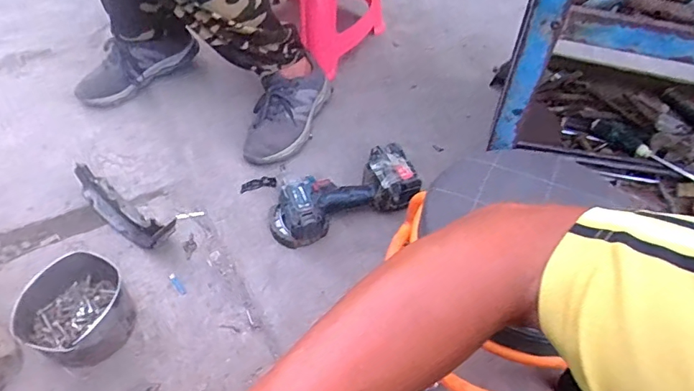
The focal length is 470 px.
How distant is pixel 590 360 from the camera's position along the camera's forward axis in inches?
8.89

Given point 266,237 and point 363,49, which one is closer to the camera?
point 266,237

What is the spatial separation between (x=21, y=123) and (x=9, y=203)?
0.186 m

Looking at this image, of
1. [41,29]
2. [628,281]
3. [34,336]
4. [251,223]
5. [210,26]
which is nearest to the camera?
[628,281]

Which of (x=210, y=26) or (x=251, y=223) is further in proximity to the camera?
(x=251, y=223)

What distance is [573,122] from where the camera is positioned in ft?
2.877

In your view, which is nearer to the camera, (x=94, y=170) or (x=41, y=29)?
(x=94, y=170)

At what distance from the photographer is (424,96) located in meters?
1.073

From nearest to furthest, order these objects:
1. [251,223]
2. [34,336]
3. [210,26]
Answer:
[34,336], [210,26], [251,223]

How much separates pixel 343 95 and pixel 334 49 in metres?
0.101

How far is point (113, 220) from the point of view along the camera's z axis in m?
0.793

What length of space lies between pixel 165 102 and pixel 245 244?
16.17 inches

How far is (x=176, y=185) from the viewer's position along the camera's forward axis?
2.841 ft

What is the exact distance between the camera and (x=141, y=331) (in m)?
0.689

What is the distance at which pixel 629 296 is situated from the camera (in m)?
0.226

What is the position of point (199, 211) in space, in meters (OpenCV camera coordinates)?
(-0.265, 0.029, 0.835)

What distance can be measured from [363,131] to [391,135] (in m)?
0.064

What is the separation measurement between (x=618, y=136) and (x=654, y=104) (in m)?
0.136

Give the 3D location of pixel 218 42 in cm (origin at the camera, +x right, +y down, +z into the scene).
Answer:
(-22.3, -26.6, 80.8)

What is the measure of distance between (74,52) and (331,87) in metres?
0.580

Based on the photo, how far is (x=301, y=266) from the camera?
76.8cm

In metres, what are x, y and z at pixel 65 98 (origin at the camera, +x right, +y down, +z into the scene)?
(-0.587, -0.203, 0.968)

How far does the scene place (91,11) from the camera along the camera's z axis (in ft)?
3.648
